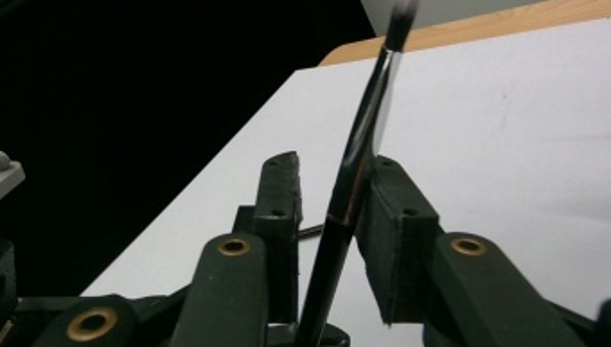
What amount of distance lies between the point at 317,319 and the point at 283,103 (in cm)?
46.9

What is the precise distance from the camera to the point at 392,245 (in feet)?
0.257

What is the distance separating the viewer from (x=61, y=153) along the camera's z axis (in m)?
1.051

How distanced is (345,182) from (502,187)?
0.209 m

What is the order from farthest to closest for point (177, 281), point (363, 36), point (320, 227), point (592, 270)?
point (363, 36) → point (177, 281) → point (320, 227) → point (592, 270)

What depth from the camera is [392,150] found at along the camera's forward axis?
1.140 feet

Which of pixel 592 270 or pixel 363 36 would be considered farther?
pixel 363 36

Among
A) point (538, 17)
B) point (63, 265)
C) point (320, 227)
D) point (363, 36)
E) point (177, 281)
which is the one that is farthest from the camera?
point (363, 36)

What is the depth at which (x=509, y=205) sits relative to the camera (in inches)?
9.68

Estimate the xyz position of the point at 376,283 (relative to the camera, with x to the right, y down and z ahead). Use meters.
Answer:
(0.016, 0.024, 0.088)

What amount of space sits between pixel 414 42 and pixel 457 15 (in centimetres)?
112.4

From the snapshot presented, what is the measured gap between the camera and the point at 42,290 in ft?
3.397

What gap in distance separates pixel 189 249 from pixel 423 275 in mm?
359

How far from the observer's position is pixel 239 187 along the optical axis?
44.3 centimetres

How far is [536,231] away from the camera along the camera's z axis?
0.738ft

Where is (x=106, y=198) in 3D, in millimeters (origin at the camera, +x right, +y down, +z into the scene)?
(-591, 75, 1144)

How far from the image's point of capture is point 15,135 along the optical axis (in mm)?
974

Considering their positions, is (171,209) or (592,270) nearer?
(592,270)

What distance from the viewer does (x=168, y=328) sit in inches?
2.54

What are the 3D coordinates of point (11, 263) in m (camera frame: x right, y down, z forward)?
(-0.087, 0.027, 0.113)

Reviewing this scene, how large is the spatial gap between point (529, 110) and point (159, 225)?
1.343 ft

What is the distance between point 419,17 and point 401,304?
1687 mm

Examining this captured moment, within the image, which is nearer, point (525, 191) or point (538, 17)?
point (525, 191)
